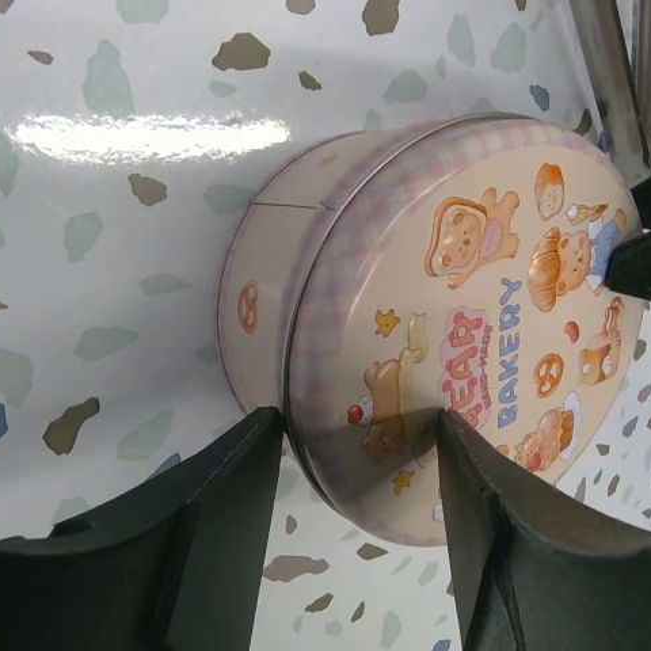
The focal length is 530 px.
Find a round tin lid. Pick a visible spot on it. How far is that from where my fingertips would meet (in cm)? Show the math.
Where the fingertips would meet: at (356, 417), depth ~ 14.8 cm
Round tin lid: at (456, 294), depth ~ 13.7 cm
Forward = object depth - fingertip depth = 13.7 - 14.8 = -1.1 cm
Right of the fingertips ~ 2.6 cm
Down from the fingertips ~ -3.3 cm
Distance = sqrt(forward**2 + right**2 + down**2) = sqrt((-1.1)**2 + 2.6**2 + (-3.3)**2) = 4.3 cm
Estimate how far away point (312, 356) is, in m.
0.12
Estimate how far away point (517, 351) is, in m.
0.16
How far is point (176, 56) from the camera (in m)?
0.15
